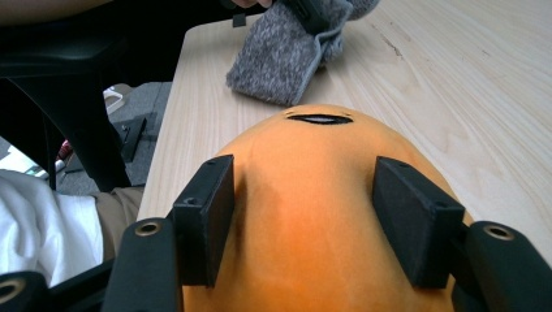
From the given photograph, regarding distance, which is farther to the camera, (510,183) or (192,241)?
(510,183)

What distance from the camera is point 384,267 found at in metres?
0.078

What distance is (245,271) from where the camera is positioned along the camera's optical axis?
3.21 inches

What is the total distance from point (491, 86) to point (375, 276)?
0.879 ft

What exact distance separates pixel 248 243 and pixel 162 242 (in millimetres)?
31

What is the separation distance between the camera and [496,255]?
2.20 inches

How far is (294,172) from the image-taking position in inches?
3.72

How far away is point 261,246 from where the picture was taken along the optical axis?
8.3 centimetres

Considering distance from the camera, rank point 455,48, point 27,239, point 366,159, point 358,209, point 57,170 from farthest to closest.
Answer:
point 57,170 > point 455,48 > point 27,239 > point 366,159 > point 358,209

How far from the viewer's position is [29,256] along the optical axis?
238 mm

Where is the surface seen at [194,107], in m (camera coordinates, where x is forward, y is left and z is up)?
(0.300, 0.086, 0.052)

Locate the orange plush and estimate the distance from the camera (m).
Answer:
(313, 215), 0.085 m

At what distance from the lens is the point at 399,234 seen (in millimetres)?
80

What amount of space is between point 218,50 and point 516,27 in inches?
14.18

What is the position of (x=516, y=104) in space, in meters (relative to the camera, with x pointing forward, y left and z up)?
(0.238, -0.203, 0.044)

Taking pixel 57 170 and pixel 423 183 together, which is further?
pixel 57 170

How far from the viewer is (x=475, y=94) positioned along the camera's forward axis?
0.834ft

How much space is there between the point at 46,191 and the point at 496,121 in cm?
45.3
